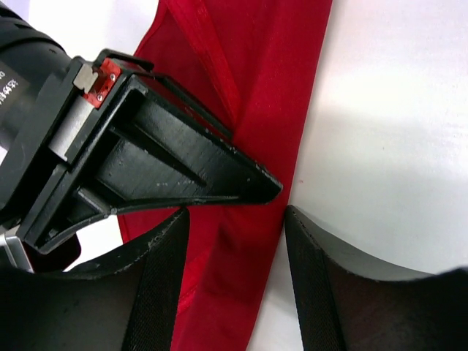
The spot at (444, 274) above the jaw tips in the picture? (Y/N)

N.

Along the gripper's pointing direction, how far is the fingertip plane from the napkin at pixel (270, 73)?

4.8cm or so.

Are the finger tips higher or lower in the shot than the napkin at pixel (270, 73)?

The finger tips are lower in the shot.

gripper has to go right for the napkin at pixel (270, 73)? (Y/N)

Y

